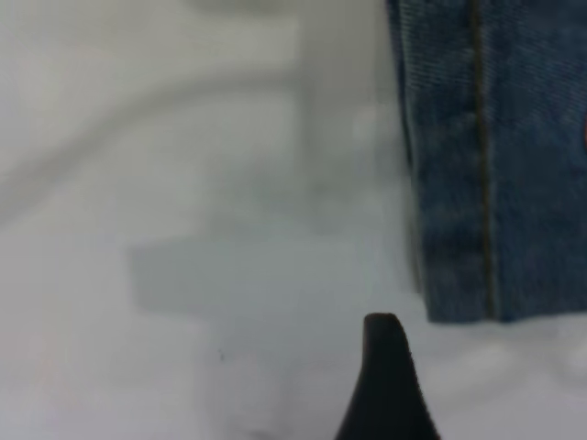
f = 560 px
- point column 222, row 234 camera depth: 6.6 inches.
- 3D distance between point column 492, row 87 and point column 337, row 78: 1.6 inches.
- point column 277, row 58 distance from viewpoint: 6.0 inches.
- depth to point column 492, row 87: 6.0 inches.
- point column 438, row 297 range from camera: 6.9 inches.
